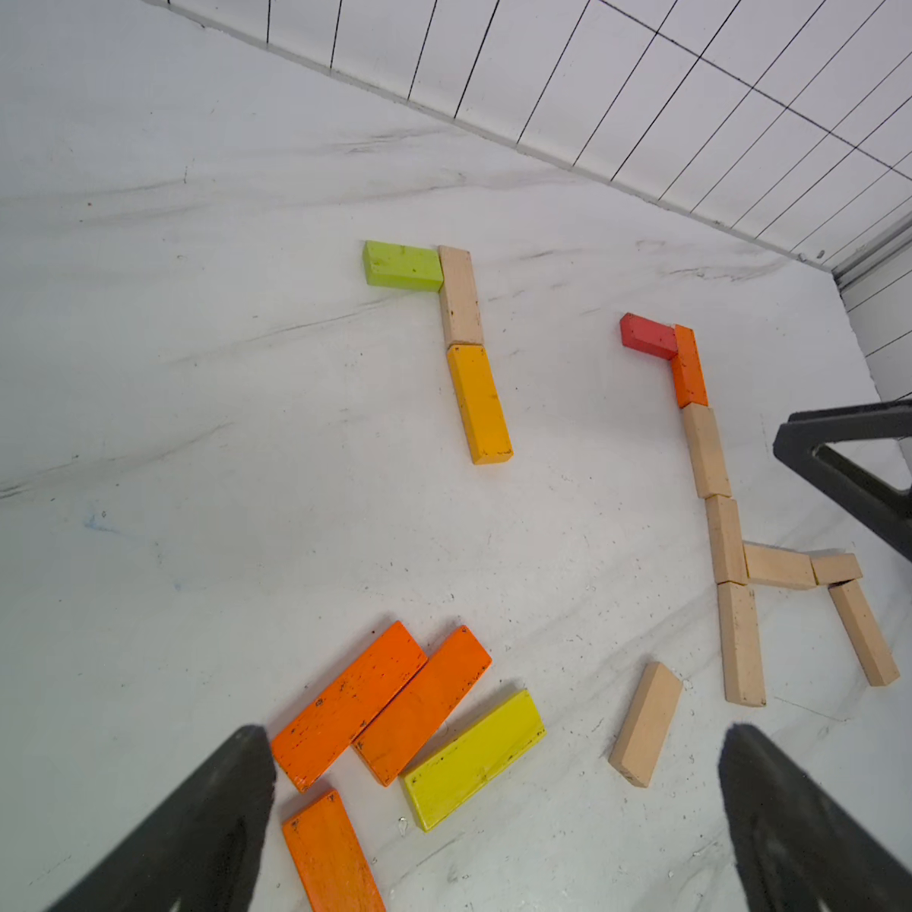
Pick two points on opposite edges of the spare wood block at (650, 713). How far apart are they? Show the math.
Actual size ≈ 7.6 cm
Edge pixels: (626, 777), (668, 669)
Size in pixels = √((668 - 626)² + (777 - 669)²) = 116 px
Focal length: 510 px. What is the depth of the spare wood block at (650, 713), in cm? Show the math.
Distance from the camera = focal length · actual size / size in pixels = 510 · 7.6 / 116 = 33.4 cm
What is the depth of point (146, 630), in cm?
26.4
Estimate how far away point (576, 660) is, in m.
0.36
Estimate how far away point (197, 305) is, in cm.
33.5
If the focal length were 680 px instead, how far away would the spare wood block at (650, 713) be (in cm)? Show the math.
Distance from the camera = focal length · actual size / size in pixels = 680 · 7.6 / 116 = 44.6 cm
